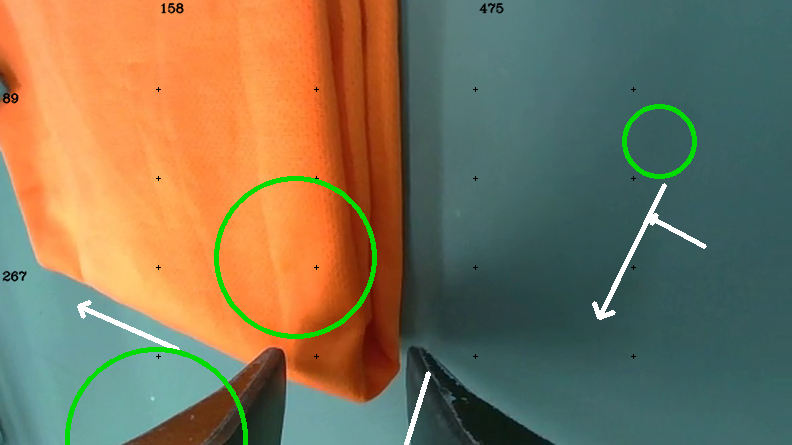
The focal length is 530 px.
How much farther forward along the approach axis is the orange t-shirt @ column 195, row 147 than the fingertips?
5.0 cm
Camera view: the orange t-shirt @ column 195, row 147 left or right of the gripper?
Left
